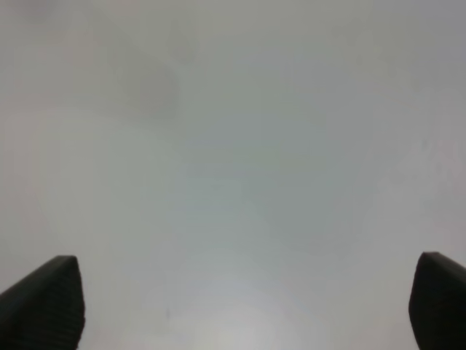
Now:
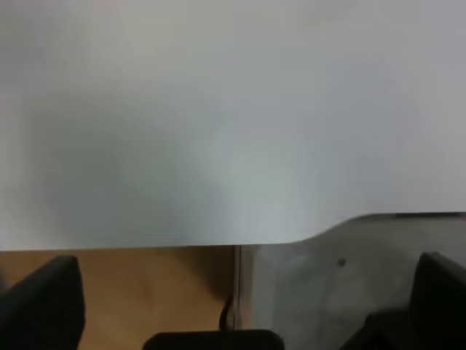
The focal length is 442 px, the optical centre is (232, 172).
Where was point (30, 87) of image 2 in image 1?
out of view
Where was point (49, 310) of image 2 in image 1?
on the gripper
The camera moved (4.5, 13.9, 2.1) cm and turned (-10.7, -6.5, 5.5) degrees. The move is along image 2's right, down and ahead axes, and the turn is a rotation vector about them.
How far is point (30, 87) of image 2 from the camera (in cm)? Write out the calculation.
In image 1: out of view, so can't triangulate
Estimated depth ≈ 15.6 cm
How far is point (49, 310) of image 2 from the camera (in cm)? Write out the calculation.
In image 1: it moves with the camera, so can't triangulate
Estimated depth ≈ 9.7 cm
